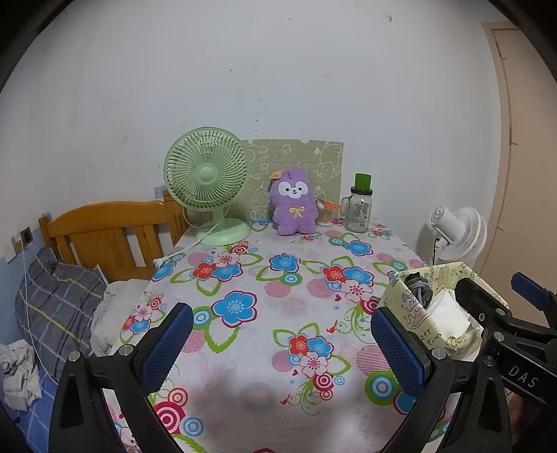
**Question:** Camera-to-green desk fan at (209, 185) range (centimetres)? Just the number.
**Answer:** 47.6

**Question:** What distance separates the green desk fan at (209, 185) from the floral tablecloth at (272, 300) (centimetres)? Just the number.
**Answer:** 30.0

**Question:** Which is nearer to the camera, would you say: the yellow patterned box at (418, 307) or the green lid at (363, 182)?
**Answer:** yellow patterned box

**Question:** Is the floral tablecloth at (272, 300) at a shallower depth than the small cup at (326, 216)?
**Answer:** Yes.

**Question:** Distance from the small cup at (326, 216) to the yellow patterned box at (418, 307) (centimetres)? Just the number.
**Answer:** 50.3

**Question:** Which is further into the scene, the spot at (355, 276) or the purple plush toy at (294, 206)?
**Answer:** purple plush toy at (294, 206)

